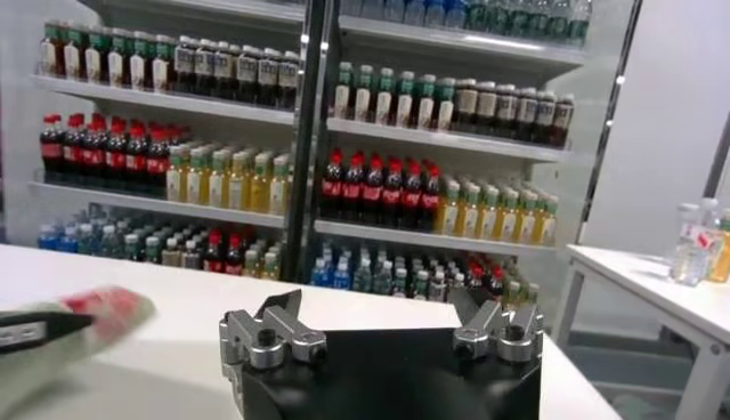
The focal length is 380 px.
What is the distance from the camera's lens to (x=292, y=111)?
1304 millimetres

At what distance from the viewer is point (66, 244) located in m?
1.320

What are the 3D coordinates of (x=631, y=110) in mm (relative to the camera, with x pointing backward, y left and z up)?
(-1893, -1322, 527)

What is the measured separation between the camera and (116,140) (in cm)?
129.0

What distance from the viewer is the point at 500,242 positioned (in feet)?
4.401

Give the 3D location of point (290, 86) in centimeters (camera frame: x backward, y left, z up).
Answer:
(-130.7, 27.4, 44.4)

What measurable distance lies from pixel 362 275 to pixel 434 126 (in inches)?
23.29

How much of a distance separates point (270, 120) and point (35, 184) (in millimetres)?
837

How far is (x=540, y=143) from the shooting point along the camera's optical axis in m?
1.368

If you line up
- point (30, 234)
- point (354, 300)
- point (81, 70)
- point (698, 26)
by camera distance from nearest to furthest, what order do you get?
1. point (354, 300)
2. point (81, 70)
3. point (30, 234)
4. point (698, 26)

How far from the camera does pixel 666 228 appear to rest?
200.9 cm

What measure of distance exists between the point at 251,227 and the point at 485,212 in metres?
0.908

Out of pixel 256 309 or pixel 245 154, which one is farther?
pixel 245 154

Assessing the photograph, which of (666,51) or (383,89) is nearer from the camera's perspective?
(383,89)

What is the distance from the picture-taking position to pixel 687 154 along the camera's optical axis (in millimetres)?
1927

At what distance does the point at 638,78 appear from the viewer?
6.110 ft

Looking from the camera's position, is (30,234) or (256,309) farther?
(30,234)

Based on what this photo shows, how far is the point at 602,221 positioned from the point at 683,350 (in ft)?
3.340

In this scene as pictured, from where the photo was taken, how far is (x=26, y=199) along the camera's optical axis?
1392 millimetres

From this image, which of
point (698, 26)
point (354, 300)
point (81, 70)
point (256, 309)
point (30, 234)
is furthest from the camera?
point (698, 26)

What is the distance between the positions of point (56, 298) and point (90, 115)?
1.461 m

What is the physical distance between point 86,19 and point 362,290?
1529 mm

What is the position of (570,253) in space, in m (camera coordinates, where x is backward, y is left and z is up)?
(-1.199, -0.642, -0.125)
